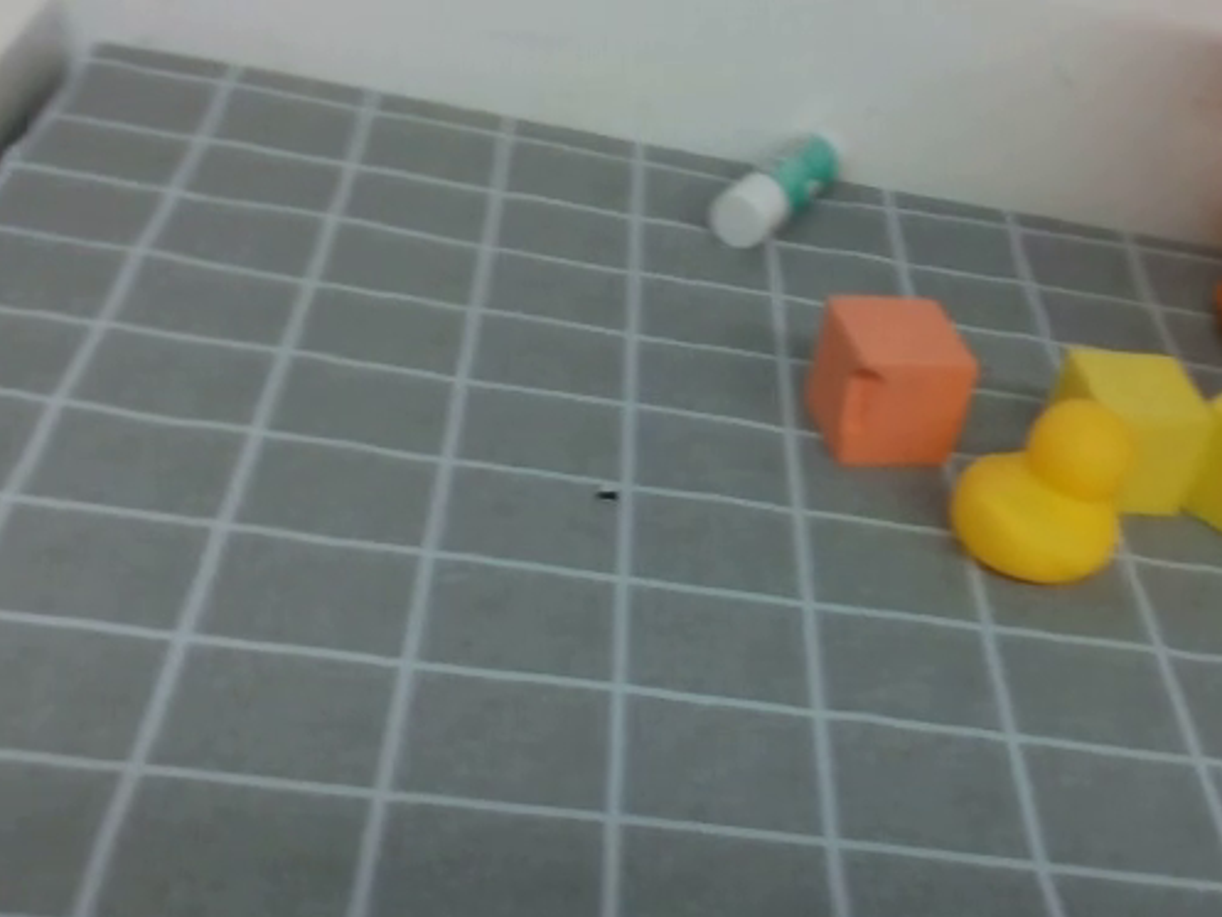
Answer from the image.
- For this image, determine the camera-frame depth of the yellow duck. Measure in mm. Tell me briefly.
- Looks like 423 mm.
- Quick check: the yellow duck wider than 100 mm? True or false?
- False
